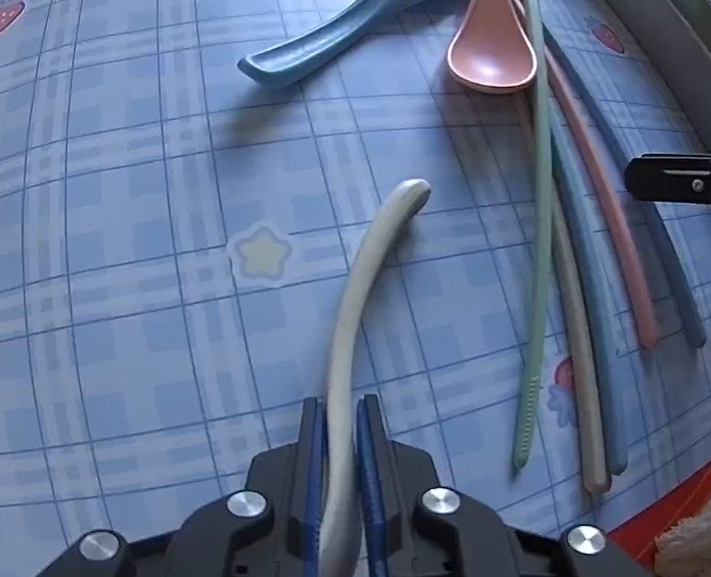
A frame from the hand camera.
> The point at 121,502 is how far from the camera?
113 millimetres
> How far is the cream spoon located at 359,296 to the point at 409,298?
24 millimetres
> Please tell me the depth of the point at 658,2 as seen from the camera.
200 millimetres
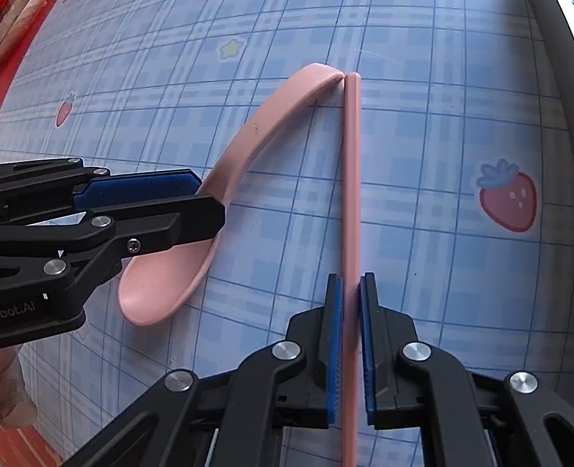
> The pink chopstick located at 350,187 is how far from the camera?
138 millimetres
> How far is the pink chopstick located at 350,187 to the point at 320,72?
54 millimetres
> Please tell me the depth of the point at 549,343 as seen from the camera.
100 millimetres
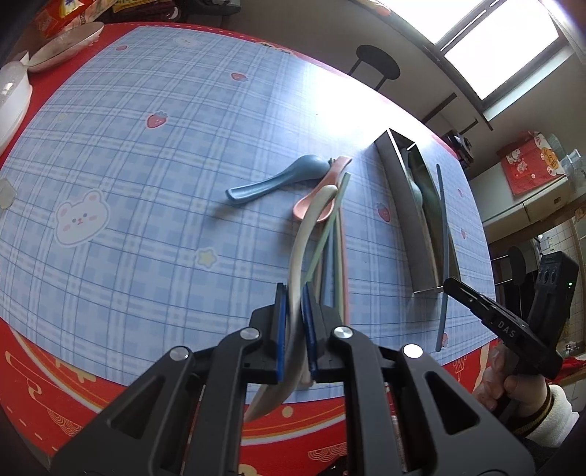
> The checked table located at 147,220 is how far from the camera?
172 millimetres
> How far is the checked table located at 147,220 to the point at 107,302?
82 millimetres
> Please tell me the depth of the point at 107,302 as seen from the camera.
133 millimetres
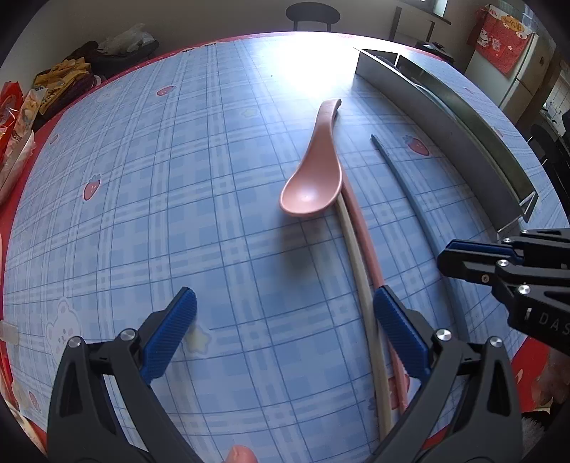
> The point at 318,353 is how far from the camera?
105 millimetres
> How far is the point at 245,353 to the pink spoon located at 314,185?
106 millimetres
> Please tell me the depth of the point at 357,320 as seen from the camera.
113 millimetres
